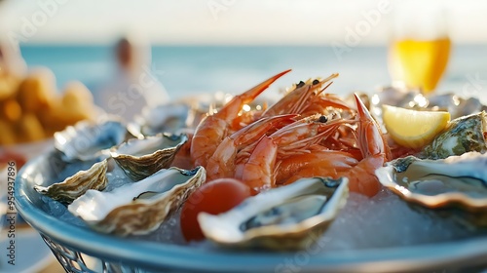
| additional distance the shrimp seen at (345,159) beyond the oyster on half shell seen at (280,216) | 86 millimetres |
| additional distance the cooked prawn seen at (222,123) beyond the cherry tomato seen at (210,203) | 117 millimetres |
| additional distance the point at (306,109) beyond the point at (416,219) | 157 millimetres |
| depth at the point at (451,129) | 555 millimetres |
| estimated depth of the point at (319,165) | 545 millimetres |
